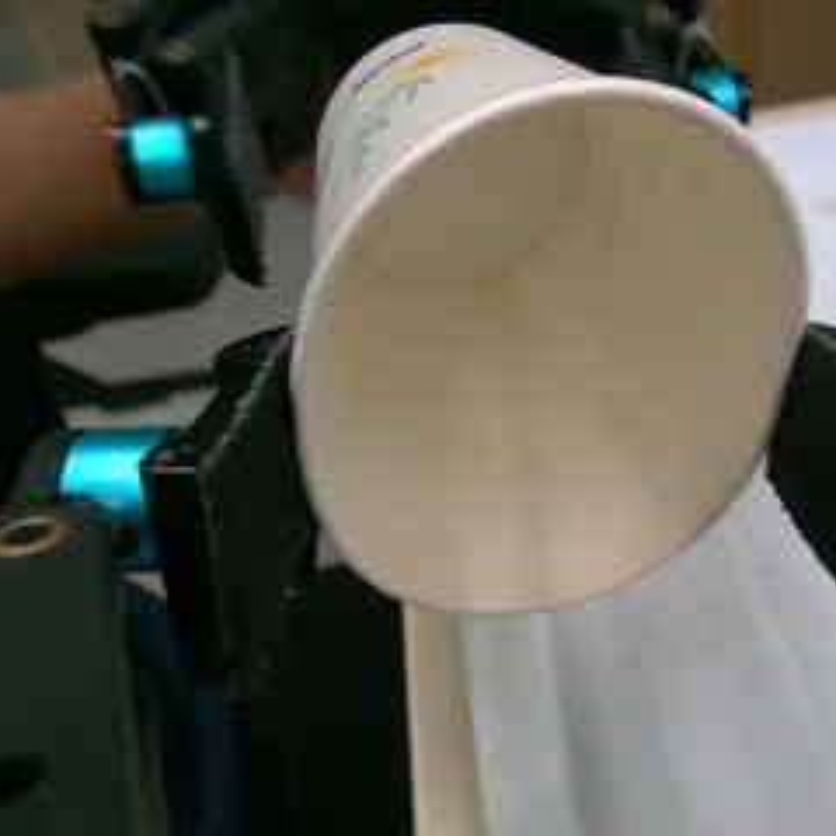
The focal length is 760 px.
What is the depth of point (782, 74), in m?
1.744
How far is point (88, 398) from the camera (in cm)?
148.7
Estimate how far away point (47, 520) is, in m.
0.068
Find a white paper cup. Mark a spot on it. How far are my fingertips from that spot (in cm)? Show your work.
Where the fingertips would meet: pixel (547, 461), depth ≈ 11.2 cm
White paper cup: pixel (552, 322), depth ≈ 14.0 cm
Forward = object depth − fingertip depth = 14.0 − 11.2 = 2.8 cm
Right of the fingertips ≈ 0.3 cm
Down from the fingertips ≈ -2.4 cm
Straight-line distance = √(forward² + right² + down²) = √(2.8² + 0.3² + (-2.4)²) = 3.7 cm
